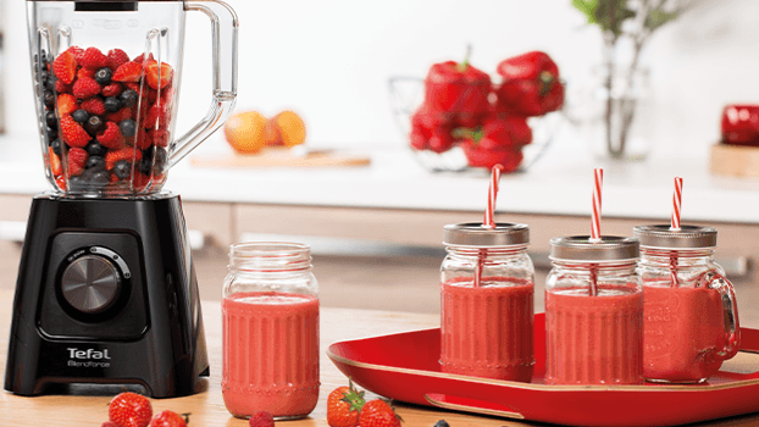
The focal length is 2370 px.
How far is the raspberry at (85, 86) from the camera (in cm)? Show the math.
Endpoints: (72, 87), (102, 87)
True size ≈ 2.6 cm
Apparent size = 102 − 72 = 30 px
Depth = focal length × true size ÷ apparent size = 2370 × 2.6 ÷ 30 = 205.4 cm
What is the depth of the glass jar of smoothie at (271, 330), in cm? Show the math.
Endpoints: (277, 241), (277, 419)
True size ≈ 14.9 cm
Apparent size = 419 − 241 = 178 px
Depth = focal length × true size ÷ apparent size = 2370 × 14.9 ÷ 178 = 198.4 cm
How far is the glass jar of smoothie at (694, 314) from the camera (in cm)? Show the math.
Endpoints: (684, 225), (694, 383)
True size ≈ 13.5 cm
Apparent size = √((694 − 684)² + (383 − 225)²) = 158 px
Depth = focal length × true size ÷ apparent size = 2370 × 13.5 ÷ 158 = 202.5 cm
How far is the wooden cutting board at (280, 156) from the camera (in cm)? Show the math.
Endpoints: (191, 159), (369, 157)
True size ≈ 29.0 cm
Apparent size = √((369 − 191)² + (159 − 157)²) = 178 px
Depth = focal length × true size ÷ apparent size = 2370 × 29.0 ÷ 178 = 386.1 cm
